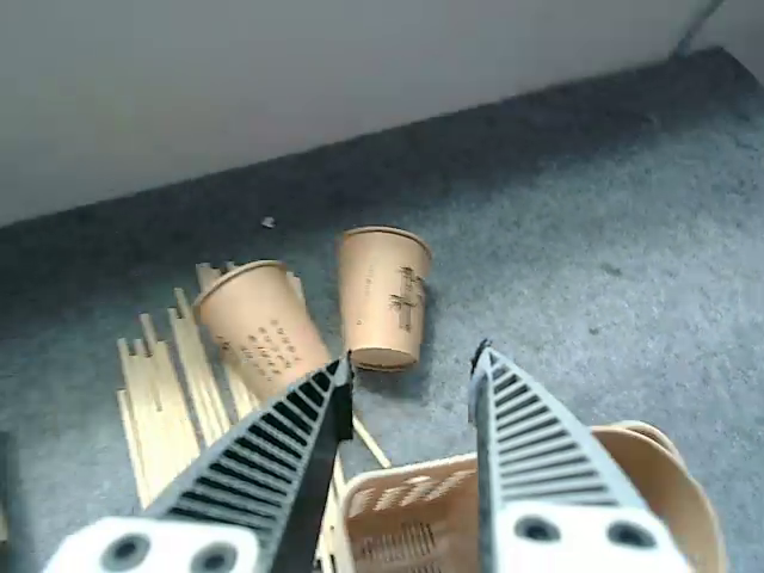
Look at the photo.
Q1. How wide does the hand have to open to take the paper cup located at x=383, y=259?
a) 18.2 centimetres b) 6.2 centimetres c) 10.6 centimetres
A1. b

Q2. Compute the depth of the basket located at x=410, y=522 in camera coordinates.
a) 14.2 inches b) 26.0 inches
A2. a

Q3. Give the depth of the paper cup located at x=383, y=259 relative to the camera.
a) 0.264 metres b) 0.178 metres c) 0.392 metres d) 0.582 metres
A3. c

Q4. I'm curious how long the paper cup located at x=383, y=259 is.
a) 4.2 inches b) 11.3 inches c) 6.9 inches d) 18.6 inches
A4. a

